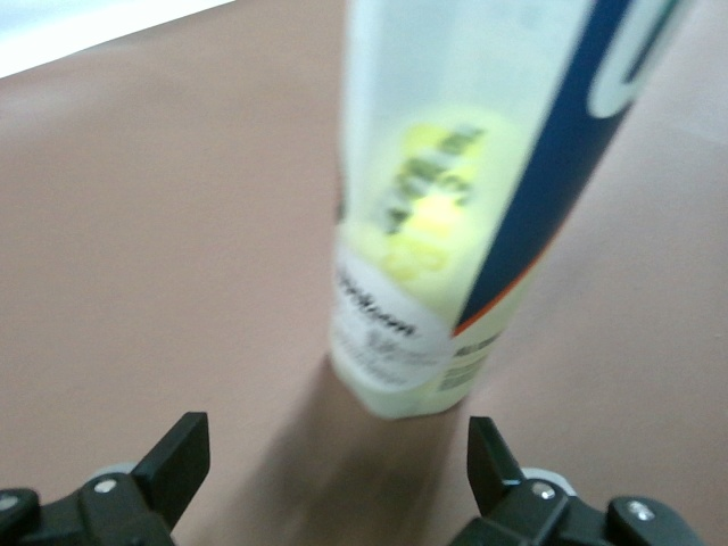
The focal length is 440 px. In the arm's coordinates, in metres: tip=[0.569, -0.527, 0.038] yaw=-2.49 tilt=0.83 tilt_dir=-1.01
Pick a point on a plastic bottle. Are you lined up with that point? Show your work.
Plastic bottle: at (438, 188)
Going straight down, the gripper lands at: (337, 476)
Offset right in the picture ≈ 0.019 m
Offset up in the picture ≈ 0.020 m
Picture right, in the arm's axes = (cos(yaw), sin(yaw)) = (cos(-2.49), sin(-2.49)) = (-0.795, -0.606)
Picture up, in the arm's axes = (-sin(yaw), cos(yaw)) = (0.606, -0.795)
Move = offset right × picture right + offset up × picture up = 0.019 × (-0.795, -0.606) + 0.020 × (0.606, -0.795) = (-0.003, -0.027) m
Target = tip + move = (0.569, -0.527) + (-0.003, -0.027) = (0.566, -0.554) m
Distance to move = √((-0.003)² + (-0.027)²) = 0.027 m
Lined up (within 0.02 m)? 0.027 ≥ 0.02, so no
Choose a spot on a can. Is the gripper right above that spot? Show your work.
Can: at (455, 228)
Going straight down, the gripper lands at: (337, 476)
Offset right in the picture ≈ 0.025 m
Offset up in the picture ≈ 0.018 m
Picture right, in the arm's axes = (cos(yaw), sin(yaw)) = (cos(-2.49), sin(-2.49)) = (-0.795, -0.606)
Picture up, in the arm's axes = (-sin(yaw), cos(yaw)) = (0.606, -0.795)
Move = offset right × picture right + offset up × picture up = 0.025 × (-0.795, -0.606) + 0.018 × (0.606, -0.795) = (-0.009, -0.029) m
Target = tip + move = (0.569, -0.527) + (-0.009, -0.029) = (0.560, -0.556) m
Distance to move = √((-0.009)² + (-0.029)²) = 0.030 m
Lined up (within 0.02 m)? 0.030 ≥ 0.02, so no
